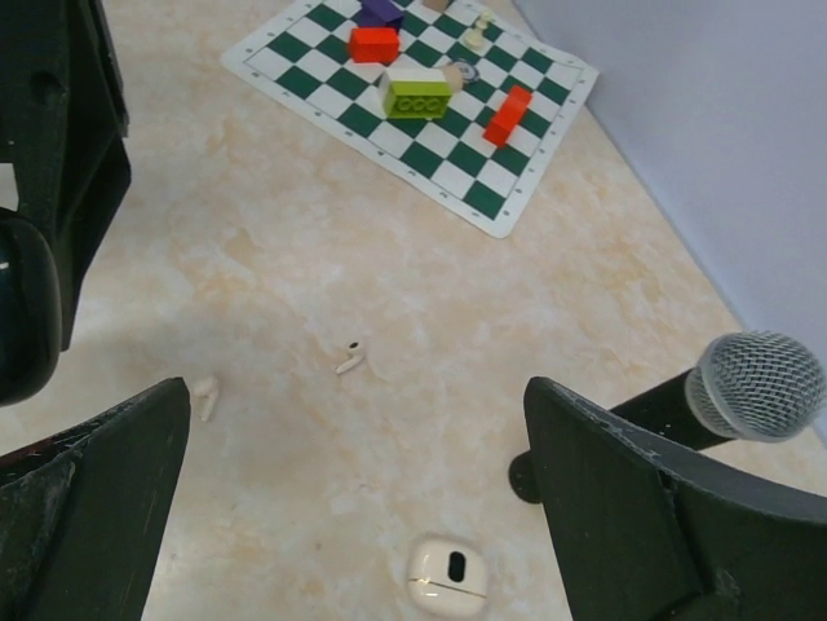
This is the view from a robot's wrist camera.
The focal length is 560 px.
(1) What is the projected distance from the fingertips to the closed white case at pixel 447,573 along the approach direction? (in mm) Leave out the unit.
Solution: 24
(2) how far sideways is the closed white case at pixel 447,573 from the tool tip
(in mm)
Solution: 53 right
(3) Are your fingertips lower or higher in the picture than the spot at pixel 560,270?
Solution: lower
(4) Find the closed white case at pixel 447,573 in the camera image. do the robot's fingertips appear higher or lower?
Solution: higher
